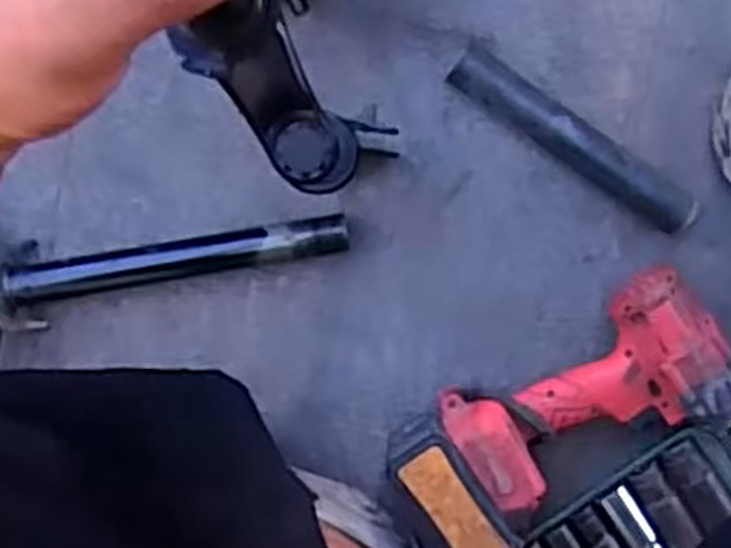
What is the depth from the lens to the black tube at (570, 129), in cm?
76.2
